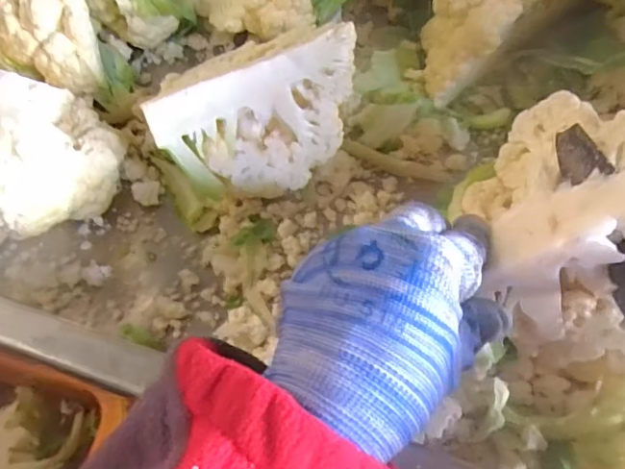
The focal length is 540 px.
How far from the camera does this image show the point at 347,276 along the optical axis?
19.3cm

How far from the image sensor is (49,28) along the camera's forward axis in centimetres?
31.3

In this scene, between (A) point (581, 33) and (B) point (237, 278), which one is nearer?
(B) point (237, 278)

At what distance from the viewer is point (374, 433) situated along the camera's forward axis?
0.585 ft

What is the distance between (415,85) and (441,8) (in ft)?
0.16

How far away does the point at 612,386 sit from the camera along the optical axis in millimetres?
249

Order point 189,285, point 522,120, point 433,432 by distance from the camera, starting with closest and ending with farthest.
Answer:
point 433,432 → point 522,120 → point 189,285

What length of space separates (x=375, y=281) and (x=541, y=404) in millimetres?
142

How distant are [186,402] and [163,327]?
0.402 ft

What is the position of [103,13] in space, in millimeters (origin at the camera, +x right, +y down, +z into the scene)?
(-143, -151, 370)

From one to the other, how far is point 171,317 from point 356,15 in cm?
26.2

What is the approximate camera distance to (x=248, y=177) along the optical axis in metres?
0.31

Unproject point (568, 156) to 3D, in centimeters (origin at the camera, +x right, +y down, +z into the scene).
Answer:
(11.2, -3.4, 23.8)

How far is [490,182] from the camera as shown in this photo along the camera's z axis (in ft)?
0.96

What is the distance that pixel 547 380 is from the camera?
27.0 centimetres

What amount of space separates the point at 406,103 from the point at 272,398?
23.0 cm

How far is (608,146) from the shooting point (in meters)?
0.23

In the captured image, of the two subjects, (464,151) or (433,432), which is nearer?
(433,432)

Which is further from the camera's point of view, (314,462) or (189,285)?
(189,285)

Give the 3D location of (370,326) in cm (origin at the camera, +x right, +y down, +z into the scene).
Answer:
(2.0, 3.1, 18.3)

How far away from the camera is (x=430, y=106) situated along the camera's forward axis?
1.163ft

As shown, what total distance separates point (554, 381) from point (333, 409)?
146 millimetres

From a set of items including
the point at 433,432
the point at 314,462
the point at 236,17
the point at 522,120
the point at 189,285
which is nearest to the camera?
the point at 314,462
